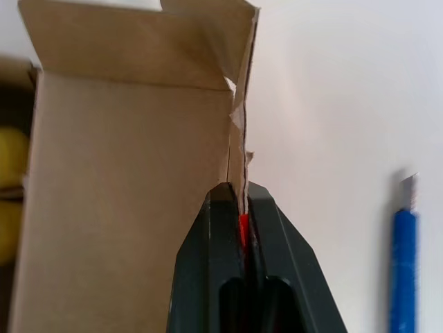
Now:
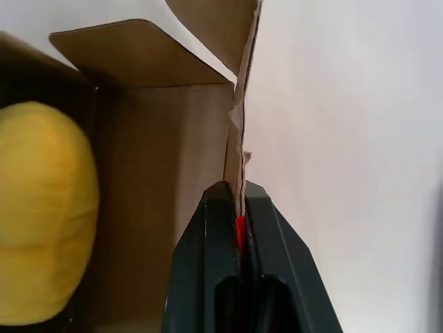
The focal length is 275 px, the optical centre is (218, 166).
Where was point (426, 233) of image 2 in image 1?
[366, 242]
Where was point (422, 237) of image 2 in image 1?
[363, 246]
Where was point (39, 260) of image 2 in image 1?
out of view
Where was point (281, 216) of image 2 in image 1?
on the gripper
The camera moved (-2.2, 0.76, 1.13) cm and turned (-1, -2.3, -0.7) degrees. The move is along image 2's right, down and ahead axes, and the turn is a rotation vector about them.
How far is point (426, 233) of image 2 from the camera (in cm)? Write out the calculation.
Match in image 1: (366, 242)
Lens distortion: small
Without the rotation = (366, 242) rotated by (1, 2.3, 0.7) degrees = (379, 240)
Disparity in x = 379 - 426 = -47 px
Pixels from centre = 379 - 218 = 161 px
Depth = (focal length * move right - pixels from centre * move ahead) / disparity = (275 * (-2.2) - 161 * 1.13) / (-47) = (-605 - 181.93) / (-47) = -786.93 / (-47) = 16.7 cm
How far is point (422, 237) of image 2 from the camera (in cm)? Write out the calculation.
Match in image 1: (363, 246)
Lens distortion: small
Without the rotation = (363, 246) rotated by (1, 2.3, 0.7) degrees = (376, 244)
Disparity in x = 376 - 422 = -46 px
Pixels from centre = 376 - 218 = 158 px
Depth = (focal length * move right - pixels from centre * move ahead) / disparity = (275 * (-2.2) - 158 * 1.13) / (-46) = (-605 - 178.54) / (-46) = -783.54 / (-46) = 17.0 cm
